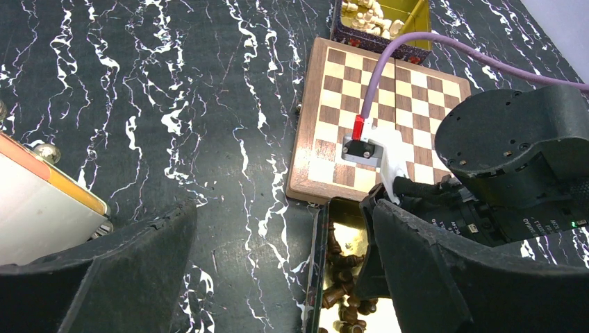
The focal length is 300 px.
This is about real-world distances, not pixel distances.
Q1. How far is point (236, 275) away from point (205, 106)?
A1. 24.0cm

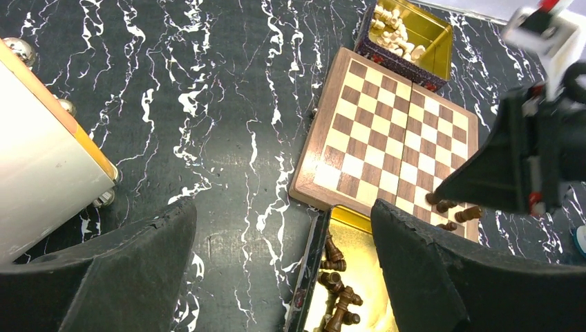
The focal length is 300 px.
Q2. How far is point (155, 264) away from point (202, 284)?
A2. 24.8cm

